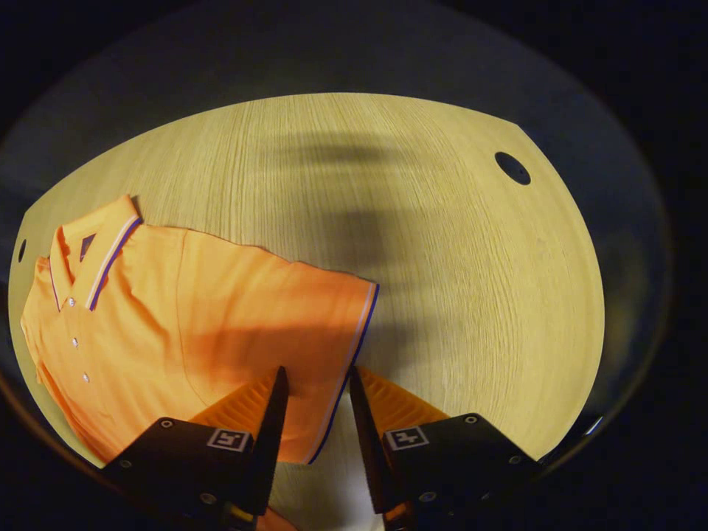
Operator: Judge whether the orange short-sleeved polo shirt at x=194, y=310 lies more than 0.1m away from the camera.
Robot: yes
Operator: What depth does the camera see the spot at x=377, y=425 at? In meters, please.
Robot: 0.075m
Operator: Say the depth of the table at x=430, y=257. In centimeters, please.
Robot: 16.7cm
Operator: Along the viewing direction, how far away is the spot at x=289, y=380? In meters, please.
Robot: 0.127m
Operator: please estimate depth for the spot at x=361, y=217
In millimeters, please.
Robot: 169mm
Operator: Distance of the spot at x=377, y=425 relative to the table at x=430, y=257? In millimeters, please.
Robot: 129mm
